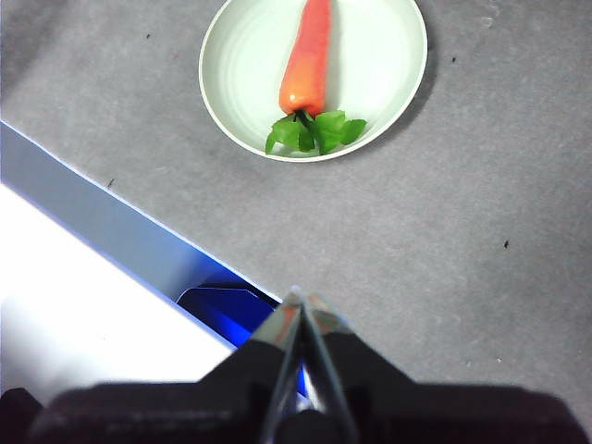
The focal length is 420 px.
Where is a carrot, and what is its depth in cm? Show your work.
Location: (302, 83)
Edge pixels: (291, 55), (327, 58)
Size in the image = √((327 - 291)² + (58 - 55)²) = 36 px
Physical size ≈ 3.1 cm
Depth = focal length · physical size / size in the image = 420 · 3.1 / 36 = 36.2 cm
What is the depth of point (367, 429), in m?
0.062
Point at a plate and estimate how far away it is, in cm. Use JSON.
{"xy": [379, 37], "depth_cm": 37.6}
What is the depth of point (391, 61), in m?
0.367
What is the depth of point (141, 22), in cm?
42.8
